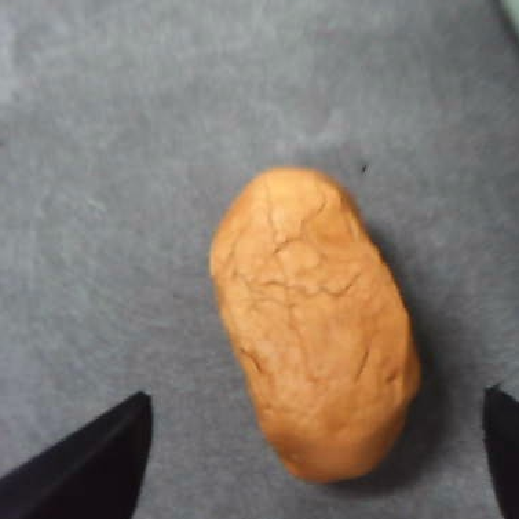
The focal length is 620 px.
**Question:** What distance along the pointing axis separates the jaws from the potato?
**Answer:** Approx. 1.5 inches.

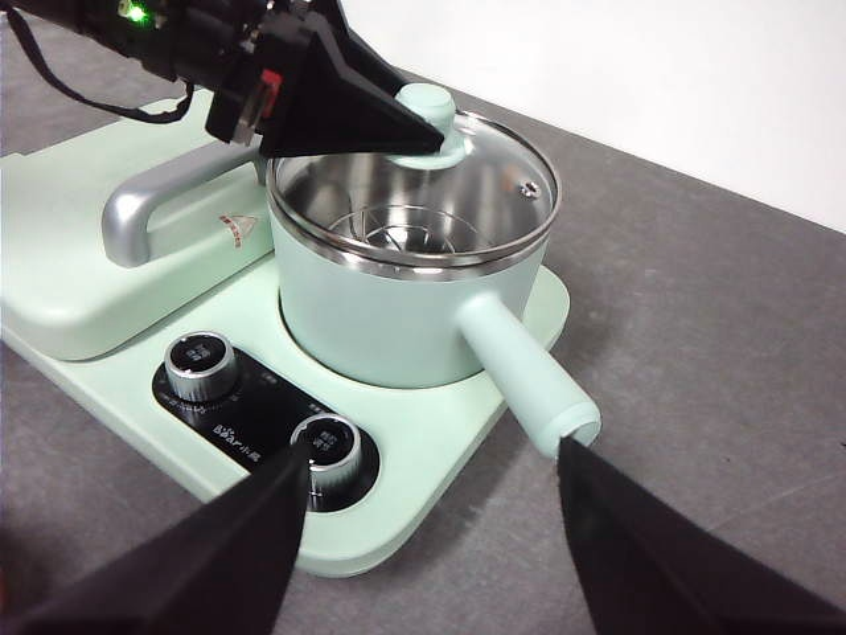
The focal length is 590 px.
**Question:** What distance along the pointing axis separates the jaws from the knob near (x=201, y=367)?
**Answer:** Approx. 6.6 inches.

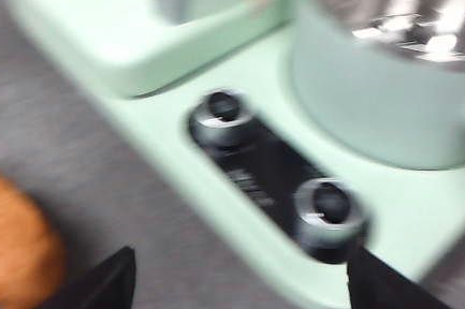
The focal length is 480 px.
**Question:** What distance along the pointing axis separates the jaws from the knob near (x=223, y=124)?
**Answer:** Approx. 6.4 inches.

